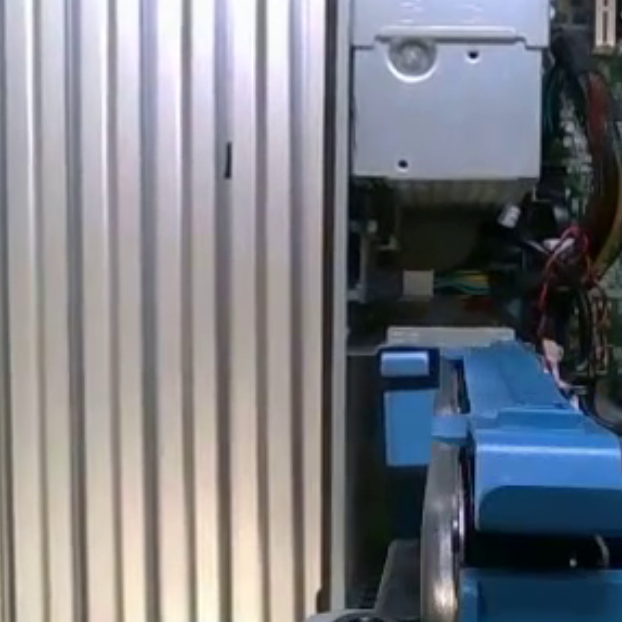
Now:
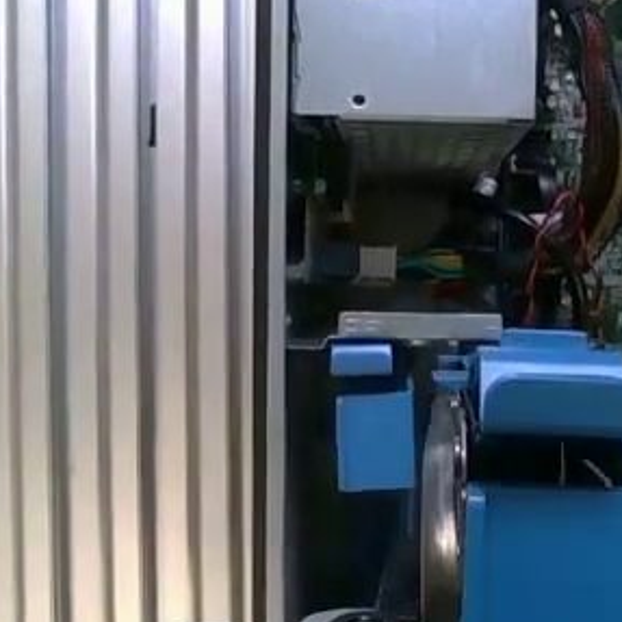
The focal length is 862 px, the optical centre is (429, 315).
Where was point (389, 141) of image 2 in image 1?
[426, 190]
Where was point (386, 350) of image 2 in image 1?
[424, 356]
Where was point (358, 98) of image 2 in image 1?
[402, 163]
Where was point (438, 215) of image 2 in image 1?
[469, 242]
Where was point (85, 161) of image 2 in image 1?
[172, 192]
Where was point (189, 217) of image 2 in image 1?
[259, 239]
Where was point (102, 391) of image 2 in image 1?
[187, 385]
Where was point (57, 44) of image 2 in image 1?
[149, 93]
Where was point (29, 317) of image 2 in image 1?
[126, 323]
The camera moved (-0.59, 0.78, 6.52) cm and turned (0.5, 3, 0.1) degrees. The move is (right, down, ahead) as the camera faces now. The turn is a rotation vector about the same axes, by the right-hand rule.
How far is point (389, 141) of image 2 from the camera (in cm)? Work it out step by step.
Match in image 1: (426, 190)
Lens distortion: small
With the camera's turn undone = (426, 190) rotated by (-0.5, -3, -0.1) degrees = (381, 198)
Disparity in y = 198 - 141 = 57 px
Pixels from centre = 198 - 315 = -117 px
Depth = (focal length × move down - pixels from centre × move ahead) / disparity = (862 × 0.78 - (-117) × 6.52) / 57 = (672.36 - (-762.84)) / 57 = 1435.2 / 57 = 25.2 cm
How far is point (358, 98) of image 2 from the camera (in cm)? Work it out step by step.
Match in image 1: (402, 163)
Lens distortion: small
With the camera's turn undone = (402, 163) rotated by (-0.5, -3, -0.1) degrees = (357, 170)
Disparity in y = 170 - 98 = 72 px
Pixels from centre = 170 - 315 = -145 px
Depth = (focal length × move down - pixels from centre × move ahead) / disparity = (862 × 0.78 - (-145) × 6.52) / 72 = (672.36 - (-945.4)) / 72 = 1617.76 / 72 = 22.5 cm
